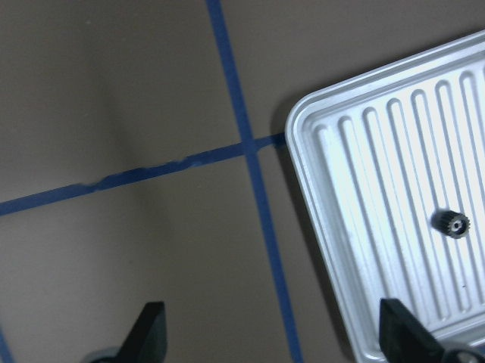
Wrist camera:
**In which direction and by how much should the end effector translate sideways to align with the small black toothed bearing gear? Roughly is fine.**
right 6 in

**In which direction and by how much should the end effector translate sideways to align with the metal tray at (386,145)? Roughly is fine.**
right 4 in

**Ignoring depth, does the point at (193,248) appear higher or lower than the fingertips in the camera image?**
higher

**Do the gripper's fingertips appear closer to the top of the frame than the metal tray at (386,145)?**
no

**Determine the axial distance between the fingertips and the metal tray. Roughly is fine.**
~5 in

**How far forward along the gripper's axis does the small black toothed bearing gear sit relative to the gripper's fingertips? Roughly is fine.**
~5 in

